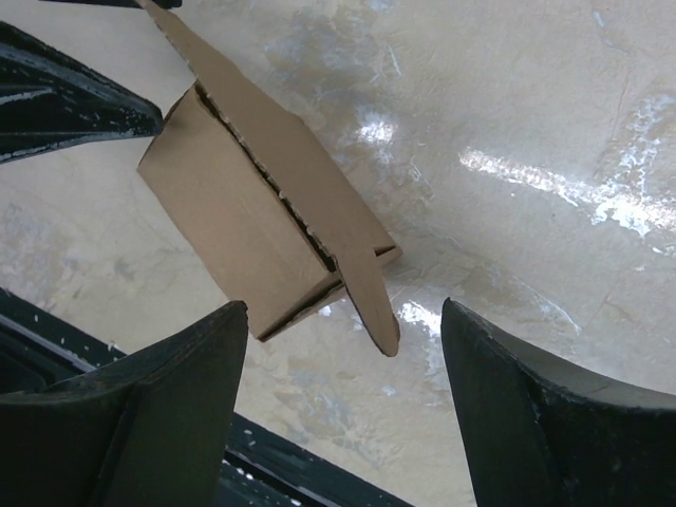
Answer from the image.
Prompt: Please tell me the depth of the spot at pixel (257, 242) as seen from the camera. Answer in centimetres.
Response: The spot at pixel (257, 242) sits about 18.2 cm away.

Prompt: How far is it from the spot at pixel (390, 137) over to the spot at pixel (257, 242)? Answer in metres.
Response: Somewhere around 0.130 m.

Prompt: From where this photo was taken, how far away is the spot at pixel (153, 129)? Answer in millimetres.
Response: Close to 166 mm.

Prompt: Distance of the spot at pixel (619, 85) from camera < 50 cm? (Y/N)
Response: Y

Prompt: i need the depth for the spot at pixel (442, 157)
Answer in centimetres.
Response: Roughly 25.9 cm.

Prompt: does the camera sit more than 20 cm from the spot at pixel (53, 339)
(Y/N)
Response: Y

